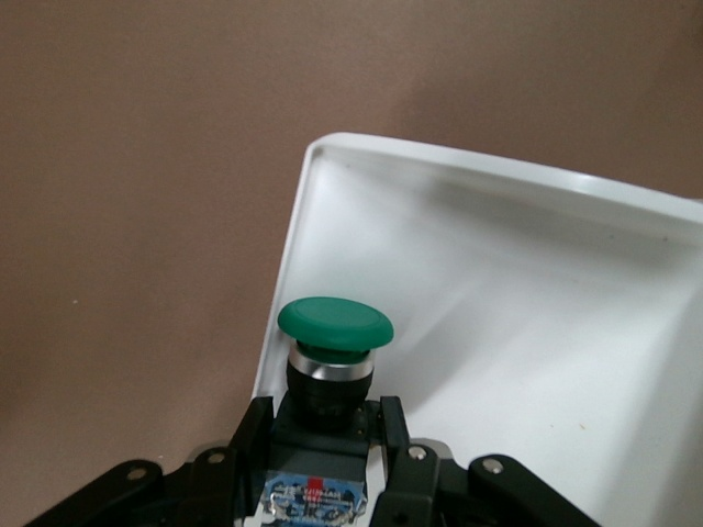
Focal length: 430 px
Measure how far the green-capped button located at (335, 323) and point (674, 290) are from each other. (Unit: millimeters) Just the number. 127
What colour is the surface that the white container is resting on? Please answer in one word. Brown
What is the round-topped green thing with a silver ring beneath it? A push button
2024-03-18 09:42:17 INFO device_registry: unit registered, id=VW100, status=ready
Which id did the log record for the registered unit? The log recorded the id VW100.
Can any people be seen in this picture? No, nobody is visible.
